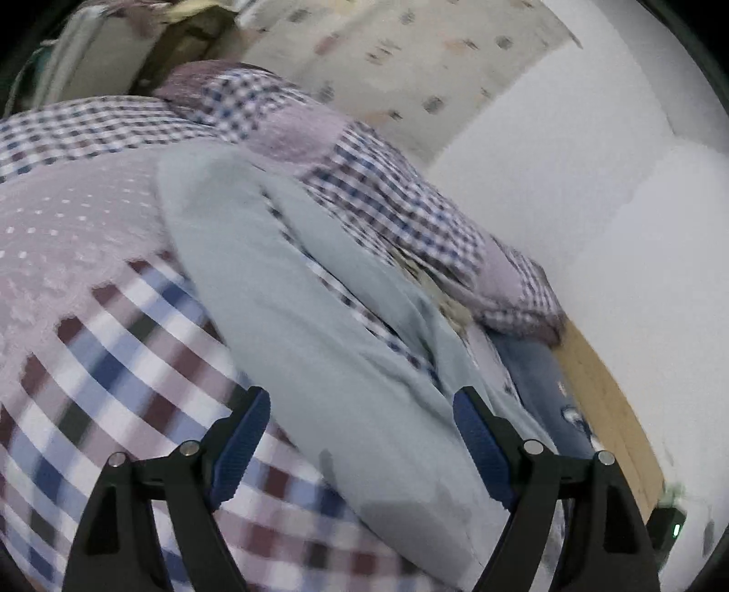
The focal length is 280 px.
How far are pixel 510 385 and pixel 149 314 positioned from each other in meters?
1.076

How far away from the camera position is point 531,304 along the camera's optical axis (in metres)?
1.006

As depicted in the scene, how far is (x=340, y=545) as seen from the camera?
171mm

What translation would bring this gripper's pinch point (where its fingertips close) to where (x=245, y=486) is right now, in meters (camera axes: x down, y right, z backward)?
(0.087, -0.081, -0.029)

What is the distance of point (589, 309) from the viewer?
45.62 inches

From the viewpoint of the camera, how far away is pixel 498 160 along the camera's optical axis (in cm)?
110.9

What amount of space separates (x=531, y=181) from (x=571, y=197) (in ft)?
1.010

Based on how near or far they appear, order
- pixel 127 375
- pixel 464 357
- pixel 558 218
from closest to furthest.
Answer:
1. pixel 127 375
2. pixel 464 357
3. pixel 558 218

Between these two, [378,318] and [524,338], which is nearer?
[378,318]

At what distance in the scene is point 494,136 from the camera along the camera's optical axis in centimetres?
104.3

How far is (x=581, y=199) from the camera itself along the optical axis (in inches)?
44.76

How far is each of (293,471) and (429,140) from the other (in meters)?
1.361

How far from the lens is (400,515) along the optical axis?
0.709 ft

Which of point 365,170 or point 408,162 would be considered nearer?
point 365,170

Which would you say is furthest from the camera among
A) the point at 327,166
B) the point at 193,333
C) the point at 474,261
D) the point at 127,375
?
the point at 474,261

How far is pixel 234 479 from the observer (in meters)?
0.072

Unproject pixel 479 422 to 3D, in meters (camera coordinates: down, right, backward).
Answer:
(0.038, 0.042, -0.087)

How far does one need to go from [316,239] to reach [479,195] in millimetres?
1076

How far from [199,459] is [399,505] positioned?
0.227 m

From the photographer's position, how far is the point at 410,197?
2.696ft

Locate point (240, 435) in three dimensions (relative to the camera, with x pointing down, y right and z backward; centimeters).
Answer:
(4.0, -4.0, -8.2)

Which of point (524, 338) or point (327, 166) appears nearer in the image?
point (327, 166)

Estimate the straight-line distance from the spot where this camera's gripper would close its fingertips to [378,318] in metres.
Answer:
0.367

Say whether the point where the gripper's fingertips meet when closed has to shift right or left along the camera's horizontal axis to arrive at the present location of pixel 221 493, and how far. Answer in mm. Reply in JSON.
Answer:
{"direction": "left", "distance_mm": 40}

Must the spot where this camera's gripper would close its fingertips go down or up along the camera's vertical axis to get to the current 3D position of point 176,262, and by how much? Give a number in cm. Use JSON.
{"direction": "up", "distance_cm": 9.2}

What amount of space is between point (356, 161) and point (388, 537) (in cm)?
84.5

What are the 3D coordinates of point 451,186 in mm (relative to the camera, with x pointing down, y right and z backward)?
(-632, 451, -1212)
